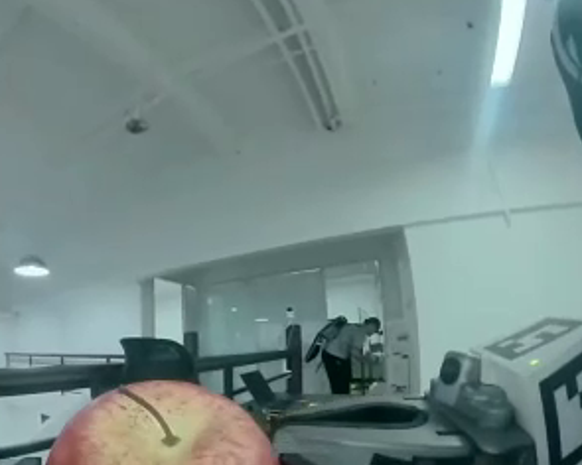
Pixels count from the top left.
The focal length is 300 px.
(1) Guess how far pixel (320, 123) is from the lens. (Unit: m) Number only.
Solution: 3.53
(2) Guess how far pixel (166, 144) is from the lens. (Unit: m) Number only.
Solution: 3.44
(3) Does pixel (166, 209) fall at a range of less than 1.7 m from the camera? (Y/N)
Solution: N
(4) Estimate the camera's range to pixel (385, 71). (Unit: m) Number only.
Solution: 3.12
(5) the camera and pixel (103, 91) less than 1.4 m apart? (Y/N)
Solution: N
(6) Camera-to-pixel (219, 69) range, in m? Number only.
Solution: 2.77
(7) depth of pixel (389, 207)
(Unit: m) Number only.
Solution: 3.29
